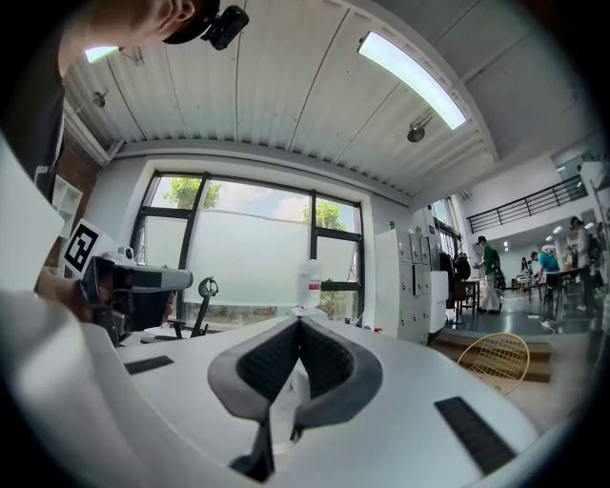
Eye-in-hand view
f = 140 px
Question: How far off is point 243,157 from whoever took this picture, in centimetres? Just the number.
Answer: 167.3

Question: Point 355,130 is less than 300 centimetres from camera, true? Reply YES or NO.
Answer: YES

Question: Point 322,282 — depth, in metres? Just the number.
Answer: 2.007

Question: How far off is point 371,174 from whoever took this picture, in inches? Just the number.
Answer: 83.2

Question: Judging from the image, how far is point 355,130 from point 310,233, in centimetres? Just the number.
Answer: 147.4

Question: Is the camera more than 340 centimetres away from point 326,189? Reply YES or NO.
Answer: NO

